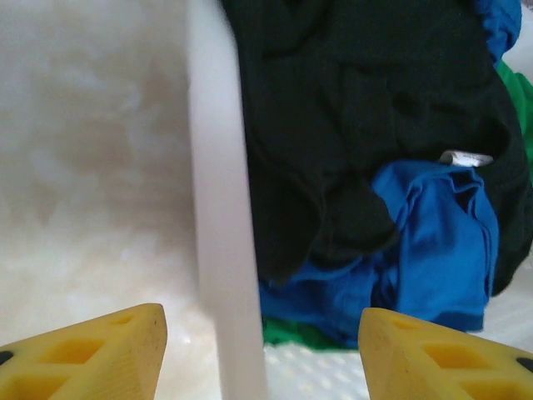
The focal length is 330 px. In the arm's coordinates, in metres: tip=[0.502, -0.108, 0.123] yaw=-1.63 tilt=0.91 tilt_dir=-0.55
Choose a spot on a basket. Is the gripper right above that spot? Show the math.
Basket: at (221, 208)
Going straight down, the gripper lands at: (261, 322)
Offset right in the image ~ -0.015 m
Offset up in the image ~ 0.031 m
Image right, in the arm's axes = (cos(yaw), sin(yaw)) = (cos(-1.63), sin(-1.63)) = (-0.059, -0.998)
Image up, in the arm's axes = (-sin(yaw), cos(yaw)) = (0.998, -0.059)
Move = offset right * image right + offset up * image up = -0.015 * (-0.059, -0.998) + 0.031 * (0.998, -0.059) = (0.032, 0.013) m
Goal = tip + move = (0.502, -0.108) + (0.032, 0.013) = (0.534, -0.095) m
Distance to move = sqrt(0.032**2 + 0.013**2) = 0.035 m
Lined up (within 0.02 m)? 0.035 >= 0.02, so no
